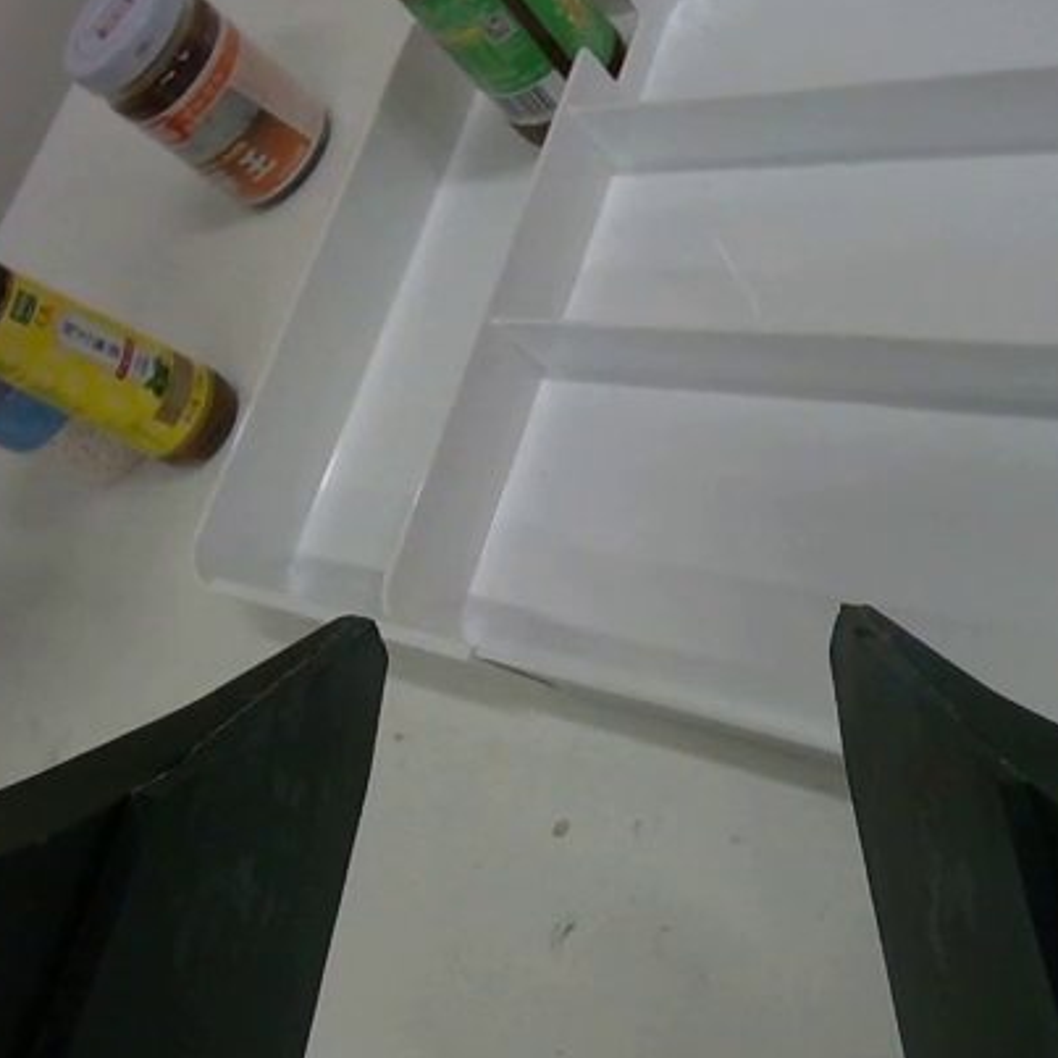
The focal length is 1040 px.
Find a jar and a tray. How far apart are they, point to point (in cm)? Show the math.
Jar: at (148, 45), depth ≈ 40.6 cm
Tray: at (988, 279), depth ≈ 28.5 cm
Offset in the image plane ≈ 31.5 cm
Depth offset = 40.6 − 28.5 = 12.1 cm
Distance = √(offset in the image plane² + depth offset²) = √(31.5² + 12.1²) = 33.7 cm
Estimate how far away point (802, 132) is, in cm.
32.2
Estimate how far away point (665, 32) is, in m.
0.383
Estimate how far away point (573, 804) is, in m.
0.292
